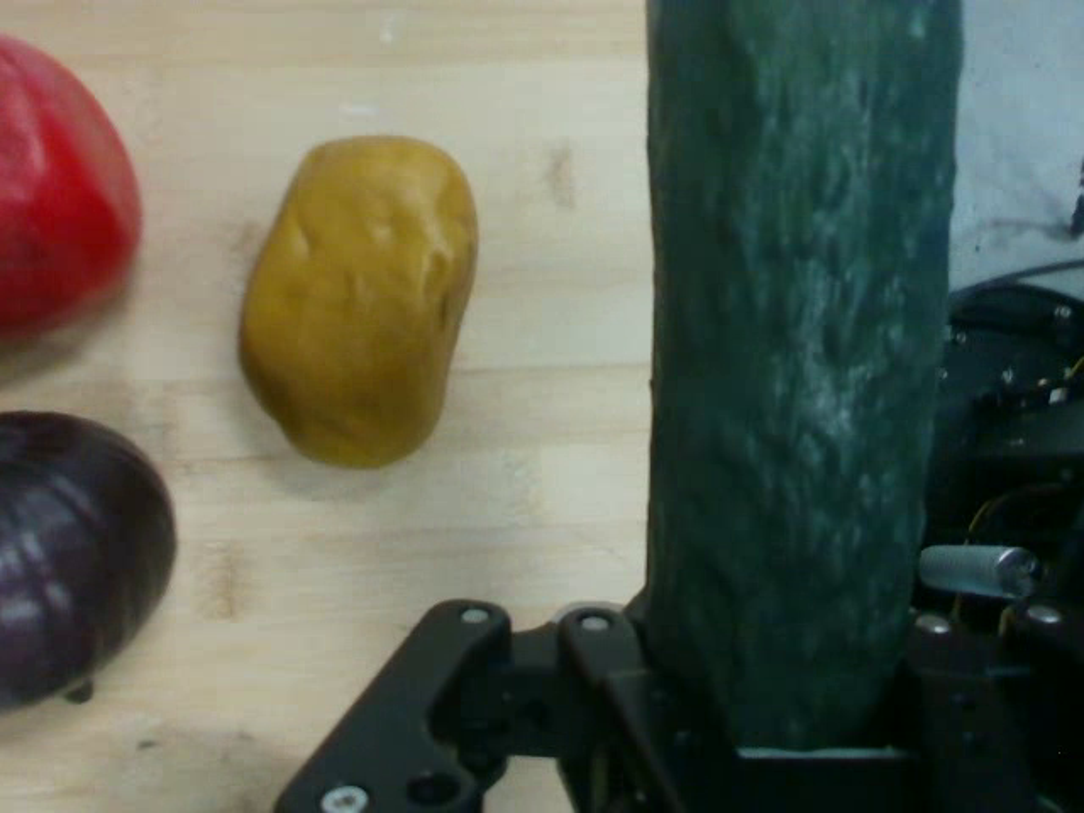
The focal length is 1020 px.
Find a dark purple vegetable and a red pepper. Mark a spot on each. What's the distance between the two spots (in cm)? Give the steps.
Dark purple vegetable: at (68, 551), depth: about 24.0 cm
Red pepper: at (49, 185), depth: about 26.0 cm
Difference across the image: about 9.0 cm
Depth difference = 26.0 - 24.0 = 2.0 cm
Total distance = sqrt(difference across the image^2 + depth difference^2) = sqrt(9.0^2 + 2.0^2) = 9.2 cm
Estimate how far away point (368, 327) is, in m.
0.266
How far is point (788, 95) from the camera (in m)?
0.099
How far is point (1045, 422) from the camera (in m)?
0.737
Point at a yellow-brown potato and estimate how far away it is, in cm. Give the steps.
Location: (361, 298)
Opposite edges: (316, 459), (396, 135)
Size in pixels = sqrt((396 - 316)^2 + (459 - 135)^2) = 334 px
Real size: about 9.1 cm
Distance = focal length * real size / size in pixels = 1020 * 9.1 / 334 = 27.8 cm
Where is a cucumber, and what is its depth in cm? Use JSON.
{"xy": [798, 356], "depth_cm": 10.6}
